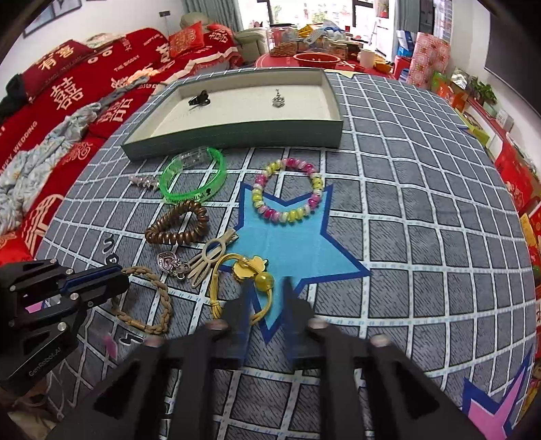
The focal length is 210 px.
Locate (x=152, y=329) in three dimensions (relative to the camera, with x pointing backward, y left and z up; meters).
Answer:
(-0.127, 0.091, -0.083)

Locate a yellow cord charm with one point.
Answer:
(250, 271)

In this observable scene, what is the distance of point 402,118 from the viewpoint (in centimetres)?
25.4

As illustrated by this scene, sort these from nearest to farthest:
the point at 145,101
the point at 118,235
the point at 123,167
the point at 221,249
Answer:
the point at 221,249 < the point at 118,235 < the point at 123,167 < the point at 145,101

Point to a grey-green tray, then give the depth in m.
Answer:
(237, 138), 0.219 m

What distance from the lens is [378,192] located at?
17.8cm

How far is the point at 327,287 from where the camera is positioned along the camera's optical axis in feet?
0.451

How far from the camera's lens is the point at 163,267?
0.153 metres

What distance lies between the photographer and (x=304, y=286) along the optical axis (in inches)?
5.52

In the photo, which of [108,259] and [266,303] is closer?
[266,303]

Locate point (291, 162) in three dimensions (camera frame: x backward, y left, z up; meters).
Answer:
(-0.199, -0.020, 0.056)

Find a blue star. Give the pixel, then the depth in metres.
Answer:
(291, 237), 0.163 metres

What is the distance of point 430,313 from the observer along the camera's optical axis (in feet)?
0.371

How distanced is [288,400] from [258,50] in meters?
2.717

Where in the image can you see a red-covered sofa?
(82, 79)

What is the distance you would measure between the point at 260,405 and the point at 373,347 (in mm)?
91

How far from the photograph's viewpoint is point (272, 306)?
0.134 metres

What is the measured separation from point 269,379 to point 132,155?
311 mm

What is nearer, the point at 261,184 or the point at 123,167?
the point at 261,184

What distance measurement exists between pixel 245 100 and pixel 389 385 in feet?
1.199

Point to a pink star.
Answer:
(492,418)

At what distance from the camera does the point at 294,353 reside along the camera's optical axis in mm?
65
